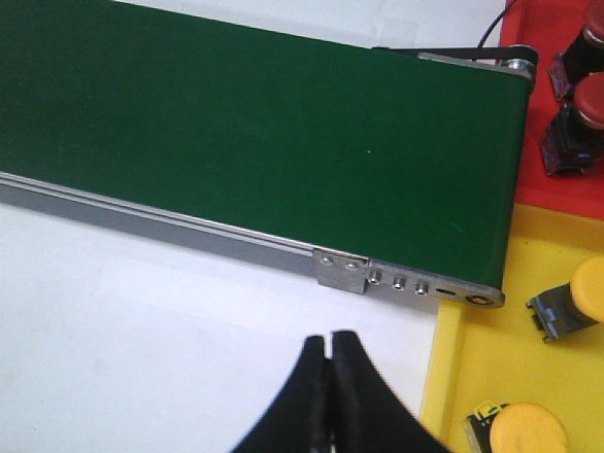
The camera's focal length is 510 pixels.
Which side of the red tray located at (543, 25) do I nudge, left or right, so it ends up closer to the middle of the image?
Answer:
Right
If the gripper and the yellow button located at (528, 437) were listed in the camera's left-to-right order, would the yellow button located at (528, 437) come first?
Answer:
No
